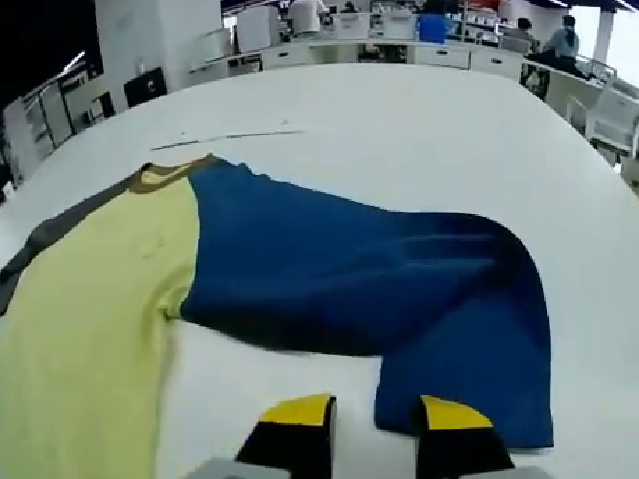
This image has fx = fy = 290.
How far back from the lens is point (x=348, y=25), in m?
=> 1.745 metres
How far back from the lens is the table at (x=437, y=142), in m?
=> 0.316 metres
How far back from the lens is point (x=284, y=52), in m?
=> 1.926 metres
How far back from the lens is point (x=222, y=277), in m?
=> 0.185 metres
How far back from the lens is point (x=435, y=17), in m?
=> 1.597 metres
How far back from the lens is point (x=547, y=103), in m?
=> 2.302 metres
